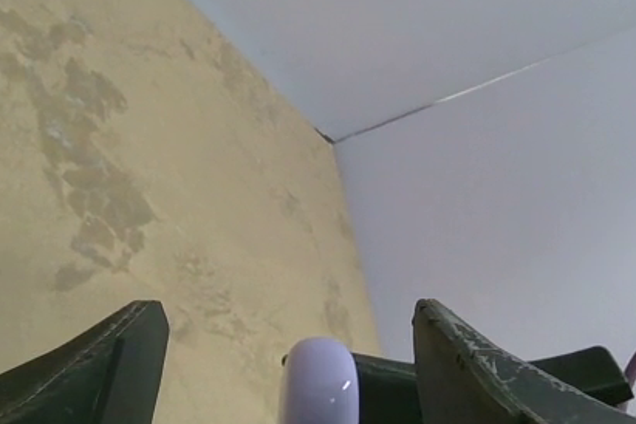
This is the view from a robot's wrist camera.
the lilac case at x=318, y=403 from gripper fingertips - 2.7 cm.
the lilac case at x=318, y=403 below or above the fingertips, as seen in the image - Below.
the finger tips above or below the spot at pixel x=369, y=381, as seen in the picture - Above.
